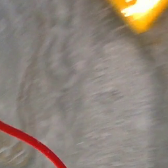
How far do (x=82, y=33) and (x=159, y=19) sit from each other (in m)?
0.058

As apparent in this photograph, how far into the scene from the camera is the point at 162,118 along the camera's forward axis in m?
0.185

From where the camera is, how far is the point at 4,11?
218 mm

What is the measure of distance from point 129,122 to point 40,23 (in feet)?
0.348

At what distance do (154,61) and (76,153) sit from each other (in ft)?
0.294

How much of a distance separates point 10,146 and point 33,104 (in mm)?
39

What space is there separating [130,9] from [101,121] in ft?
0.266

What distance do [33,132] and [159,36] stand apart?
0.394ft

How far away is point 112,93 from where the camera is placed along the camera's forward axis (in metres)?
0.193

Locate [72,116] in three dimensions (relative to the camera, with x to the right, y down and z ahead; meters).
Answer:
(-0.009, 0.025, 0.196)

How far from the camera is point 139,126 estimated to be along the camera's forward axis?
187 millimetres

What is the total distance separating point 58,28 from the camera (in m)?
0.208

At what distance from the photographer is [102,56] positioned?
0.199 metres

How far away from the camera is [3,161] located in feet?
0.659

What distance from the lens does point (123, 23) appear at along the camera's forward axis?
199 millimetres

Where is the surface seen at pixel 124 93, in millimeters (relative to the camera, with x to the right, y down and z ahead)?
(30, 7, 192)

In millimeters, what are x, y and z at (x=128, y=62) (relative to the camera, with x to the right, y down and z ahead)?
(33, -15, 195)

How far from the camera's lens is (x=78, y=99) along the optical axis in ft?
0.647
